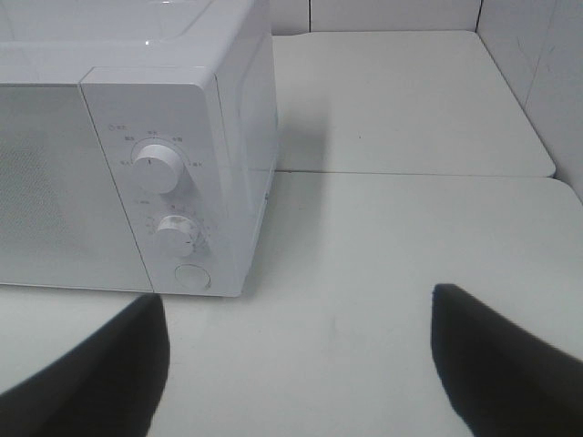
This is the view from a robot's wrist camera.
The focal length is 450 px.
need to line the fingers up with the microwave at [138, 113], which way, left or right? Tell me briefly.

Compared with the jaws, the microwave at [138, 113] is off to the left.

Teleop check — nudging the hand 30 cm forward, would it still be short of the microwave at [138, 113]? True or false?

False.

